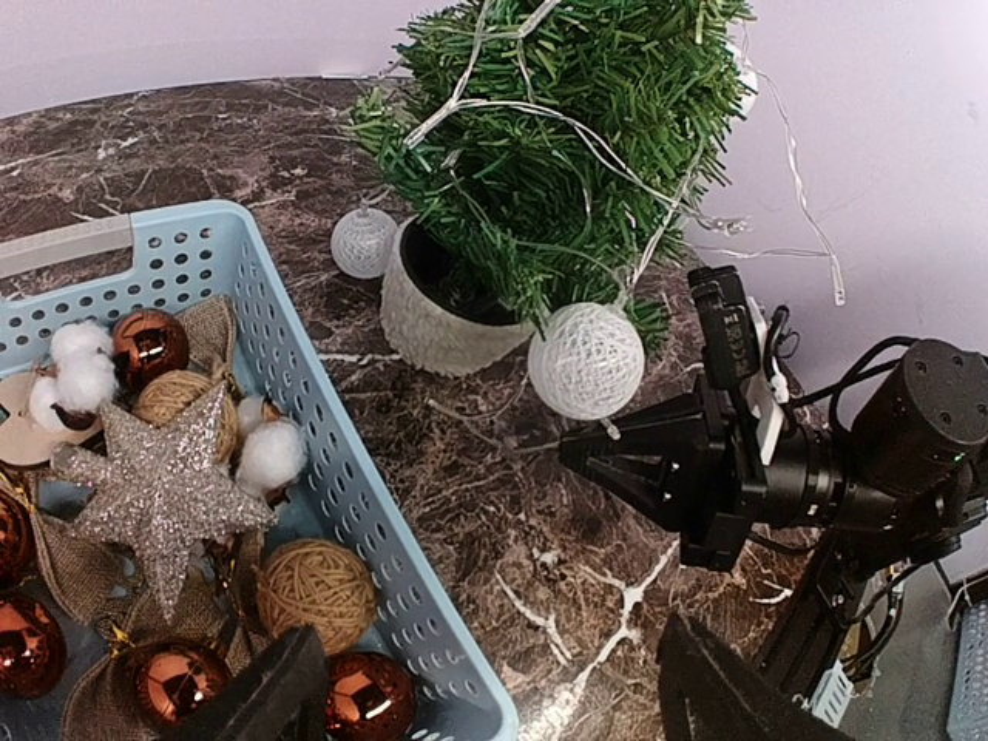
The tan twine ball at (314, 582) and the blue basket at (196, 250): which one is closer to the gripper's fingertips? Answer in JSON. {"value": "tan twine ball"}
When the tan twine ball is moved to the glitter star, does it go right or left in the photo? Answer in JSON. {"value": "left"}
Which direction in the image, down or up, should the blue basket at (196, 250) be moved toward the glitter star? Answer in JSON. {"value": "down"}
